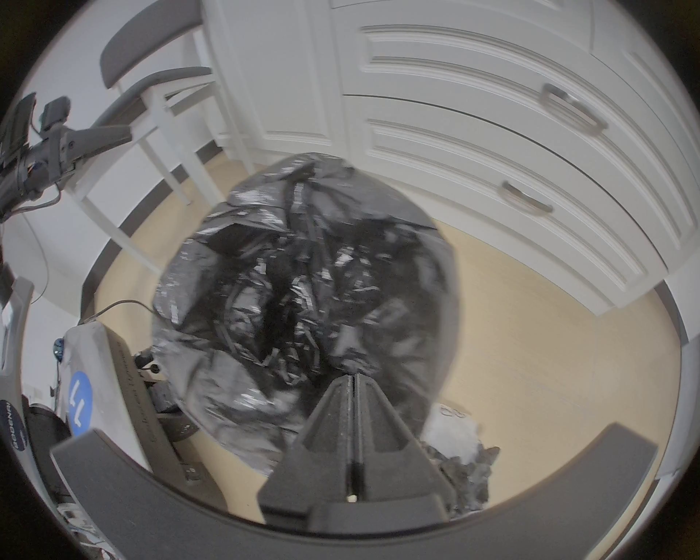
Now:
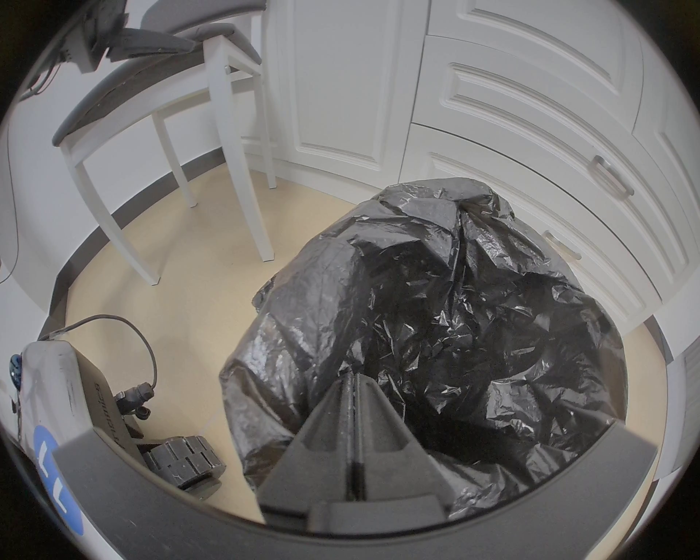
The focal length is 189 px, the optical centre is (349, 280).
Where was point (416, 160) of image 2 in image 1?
[358, 130]
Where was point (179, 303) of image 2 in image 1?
hidden
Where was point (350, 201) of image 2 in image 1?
hidden
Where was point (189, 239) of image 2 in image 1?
[185, 233]
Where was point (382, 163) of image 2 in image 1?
[331, 137]
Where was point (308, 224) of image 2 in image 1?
hidden
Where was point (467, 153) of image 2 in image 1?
[401, 112]
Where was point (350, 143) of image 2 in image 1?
[302, 124]
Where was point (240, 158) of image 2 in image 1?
[196, 169]
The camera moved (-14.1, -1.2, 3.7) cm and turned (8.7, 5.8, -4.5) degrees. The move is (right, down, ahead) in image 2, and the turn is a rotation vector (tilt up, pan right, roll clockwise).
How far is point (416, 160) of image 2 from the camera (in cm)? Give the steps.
In image 1: (358, 130)
Lens distortion: too large to triangulate
Depth by eye: about 35.7 cm
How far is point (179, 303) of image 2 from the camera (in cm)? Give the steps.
In image 1: hidden, so can't triangulate
Depth by eye: about 33.4 cm
